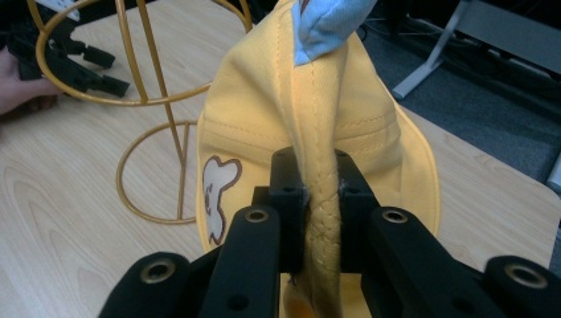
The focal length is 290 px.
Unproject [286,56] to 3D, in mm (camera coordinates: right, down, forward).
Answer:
(2, -32, 89)

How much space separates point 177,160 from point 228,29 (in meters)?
0.336

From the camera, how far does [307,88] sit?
3.40 inches

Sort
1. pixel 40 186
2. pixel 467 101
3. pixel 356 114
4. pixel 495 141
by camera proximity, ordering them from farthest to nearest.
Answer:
pixel 467 101, pixel 495 141, pixel 40 186, pixel 356 114

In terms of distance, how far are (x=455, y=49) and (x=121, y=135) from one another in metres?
1.952

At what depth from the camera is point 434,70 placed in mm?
1605

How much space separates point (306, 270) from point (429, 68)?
1744 mm

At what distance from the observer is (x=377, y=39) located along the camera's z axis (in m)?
1.769

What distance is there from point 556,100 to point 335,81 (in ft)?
6.810

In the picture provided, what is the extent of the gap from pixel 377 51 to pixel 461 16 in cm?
44.1

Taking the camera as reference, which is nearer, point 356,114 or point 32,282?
point 356,114

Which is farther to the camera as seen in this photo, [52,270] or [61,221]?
[61,221]

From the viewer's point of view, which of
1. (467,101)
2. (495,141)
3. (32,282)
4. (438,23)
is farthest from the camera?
(438,23)

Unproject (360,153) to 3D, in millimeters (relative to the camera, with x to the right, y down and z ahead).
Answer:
(38, -3, 134)

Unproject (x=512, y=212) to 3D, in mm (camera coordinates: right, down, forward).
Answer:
(302, 70, 370)

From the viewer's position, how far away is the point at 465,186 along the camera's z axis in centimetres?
38.9

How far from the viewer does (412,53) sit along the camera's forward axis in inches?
66.70

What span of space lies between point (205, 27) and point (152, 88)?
0.205 metres

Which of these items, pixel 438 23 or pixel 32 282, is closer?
pixel 32 282

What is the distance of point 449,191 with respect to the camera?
1.252ft

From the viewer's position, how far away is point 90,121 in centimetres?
40.3

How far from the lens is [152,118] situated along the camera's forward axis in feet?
1.364

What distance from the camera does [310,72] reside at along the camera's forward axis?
0.284 ft
